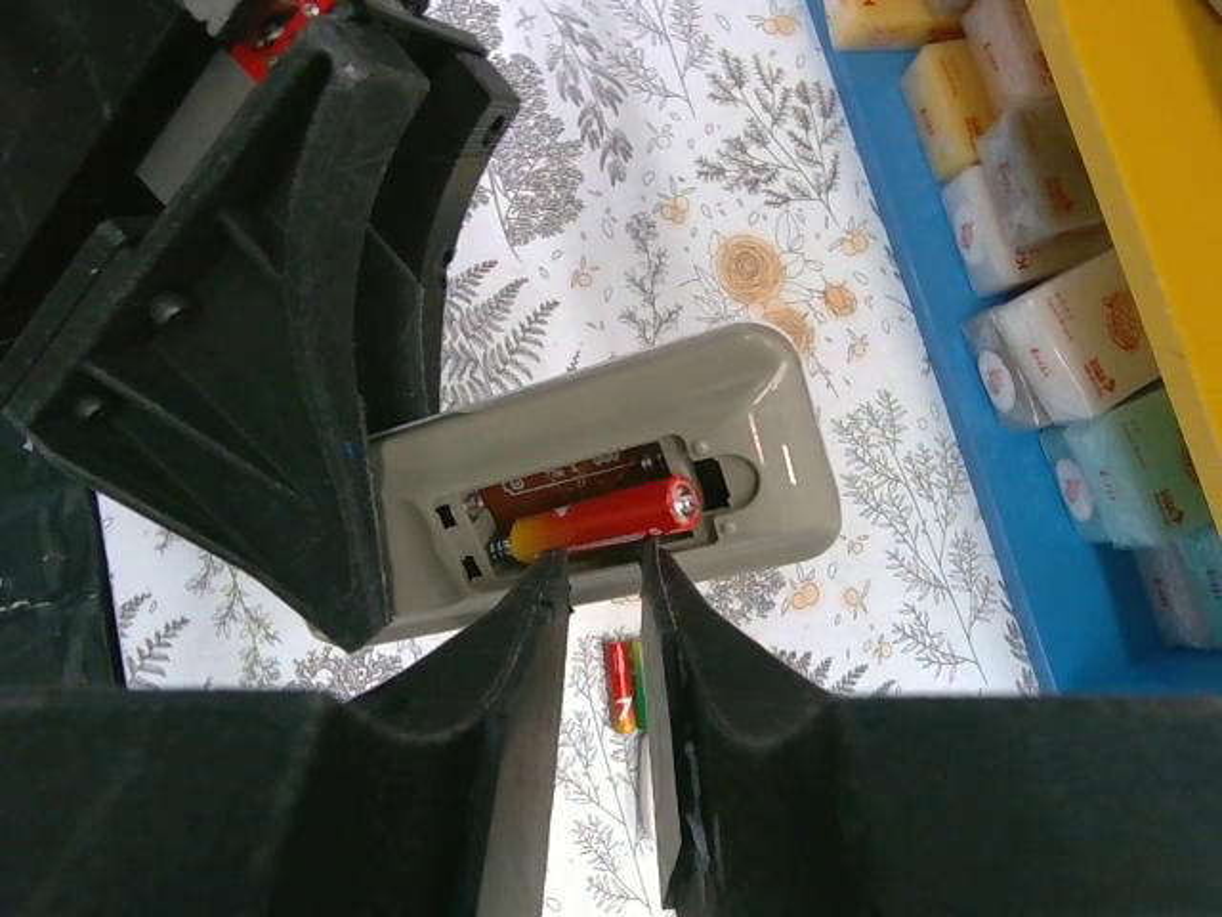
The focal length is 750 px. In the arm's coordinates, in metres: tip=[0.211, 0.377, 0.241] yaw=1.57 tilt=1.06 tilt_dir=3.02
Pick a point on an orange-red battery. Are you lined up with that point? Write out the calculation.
Orange-red battery: pixel (659, 507)
Going straight down, the gripper lands at: (602, 563)
Offset right in the image ≈ 0.007 m
Offset up in the image ≈ 0.010 m
Image right, in the arm's axes = (cos(yaw), sin(yaw)) = (cos(1.57), sin(1.57)) = (0.001, 1.000)
Image up, in the arm's axes = (-sin(yaw), cos(yaw)) = (-1.000, 0.001)
Move = offset right × image right + offset up × image up = 0.007 × (0.001, 1.000) + 0.010 × (-1.000, 0.001) = (-0.010, 0.007) m
New position = tip + move = (0.211, 0.377) + (-0.010, 0.007) = (0.201, 0.384) m
Distance to move = √((-0.010)² + 0.007²) = 0.012 m
Lined up (within 0.02 m)? 0.012 < 0.02, so yes
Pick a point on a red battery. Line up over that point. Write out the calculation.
Red battery: pixel (617, 650)
Going straight down, the gripper lands at: (602, 563)
Offset right in the image ≈ 0.049 m
Offset up in the image ≈ -0.030 m
Image right, in the arm's axes = (cos(yaw), sin(yaw)) = (cos(1.57), sin(1.57)) = (0.001, 1.000)
Image up, in the arm's axes = (-sin(yaw), cos(yaw)) = (-1.000, 0.001)
Move = offset right × image right + offset up × image up = 0.049 × (0.001, 1.000) + (-0.030) × (-1.000, 0.001) = (0.030, 0.049) m
New position = tip + move = (0.211, 0.377) + (0.030, 0.049) = (0.241, 0.426) m
Distance to move = √(0.030² + 0.049²) = 0.057 m
Already lined up (within 0.02 m)? 0.057 ≥ 0.02, so no
